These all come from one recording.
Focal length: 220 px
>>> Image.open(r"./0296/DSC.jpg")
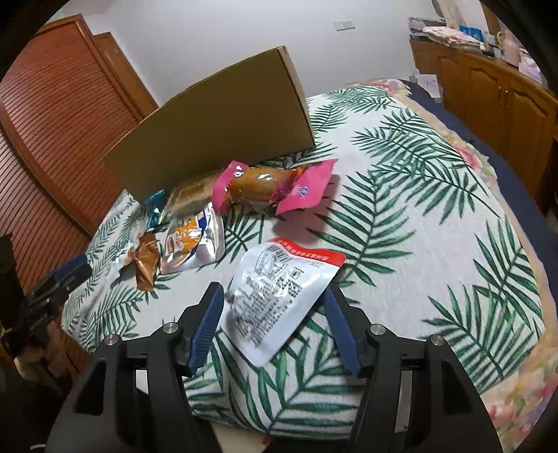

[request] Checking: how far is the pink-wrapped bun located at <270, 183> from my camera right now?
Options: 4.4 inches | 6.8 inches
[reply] 6.8 inches
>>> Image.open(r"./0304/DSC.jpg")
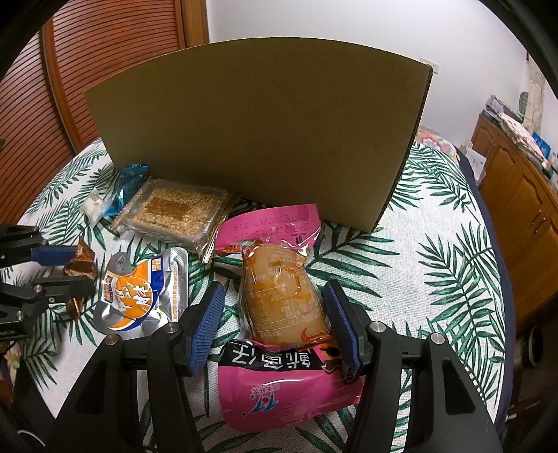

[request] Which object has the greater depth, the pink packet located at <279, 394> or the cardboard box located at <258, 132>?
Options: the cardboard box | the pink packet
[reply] the cardboard box
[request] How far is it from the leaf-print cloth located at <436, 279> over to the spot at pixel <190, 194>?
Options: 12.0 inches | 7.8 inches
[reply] 7.8 inches
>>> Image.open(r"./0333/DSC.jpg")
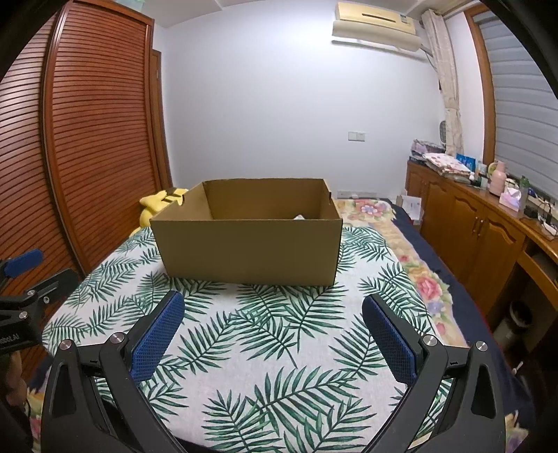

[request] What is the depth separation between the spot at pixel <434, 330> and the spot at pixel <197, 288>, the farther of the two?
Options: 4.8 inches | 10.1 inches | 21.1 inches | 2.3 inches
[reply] 4.8 inches
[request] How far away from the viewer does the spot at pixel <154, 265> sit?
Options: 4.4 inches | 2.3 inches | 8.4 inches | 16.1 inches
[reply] 16.1 inches
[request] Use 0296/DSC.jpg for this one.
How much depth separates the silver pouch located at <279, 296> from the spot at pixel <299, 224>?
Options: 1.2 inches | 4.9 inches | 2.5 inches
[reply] 2.5 inches
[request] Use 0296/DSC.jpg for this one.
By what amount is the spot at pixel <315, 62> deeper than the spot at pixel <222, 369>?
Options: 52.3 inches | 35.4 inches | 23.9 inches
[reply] 52.3 inches
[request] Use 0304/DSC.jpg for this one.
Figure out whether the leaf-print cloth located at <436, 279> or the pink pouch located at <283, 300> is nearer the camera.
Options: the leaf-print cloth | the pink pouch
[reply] the pink pouch
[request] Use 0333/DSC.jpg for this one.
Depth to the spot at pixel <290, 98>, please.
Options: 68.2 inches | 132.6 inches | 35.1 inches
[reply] 68.2 inches
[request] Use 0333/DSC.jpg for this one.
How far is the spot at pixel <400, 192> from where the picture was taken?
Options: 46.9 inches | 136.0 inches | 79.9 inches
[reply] 79.9 inches
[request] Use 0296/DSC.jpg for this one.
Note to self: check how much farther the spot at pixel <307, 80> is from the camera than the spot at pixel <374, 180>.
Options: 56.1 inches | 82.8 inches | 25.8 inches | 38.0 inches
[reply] 56.1 inches
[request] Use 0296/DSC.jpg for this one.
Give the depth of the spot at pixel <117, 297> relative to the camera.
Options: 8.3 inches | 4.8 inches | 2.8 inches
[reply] 8.3 inches
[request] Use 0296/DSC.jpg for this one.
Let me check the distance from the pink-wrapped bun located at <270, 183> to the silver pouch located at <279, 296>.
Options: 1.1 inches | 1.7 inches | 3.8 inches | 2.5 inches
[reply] 3.8 inches
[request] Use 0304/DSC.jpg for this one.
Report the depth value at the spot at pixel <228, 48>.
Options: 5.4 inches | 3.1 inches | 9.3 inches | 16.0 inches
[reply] 3.1 inches
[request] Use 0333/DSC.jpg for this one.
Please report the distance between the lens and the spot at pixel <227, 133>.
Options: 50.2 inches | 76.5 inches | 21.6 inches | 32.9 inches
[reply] 76.5 inches
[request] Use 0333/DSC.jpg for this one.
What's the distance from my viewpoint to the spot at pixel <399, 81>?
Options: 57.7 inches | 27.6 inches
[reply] 57.7 inches
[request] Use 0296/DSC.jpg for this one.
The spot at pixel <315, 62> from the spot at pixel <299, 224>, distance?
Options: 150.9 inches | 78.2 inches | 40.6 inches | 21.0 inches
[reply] 78.2 inches
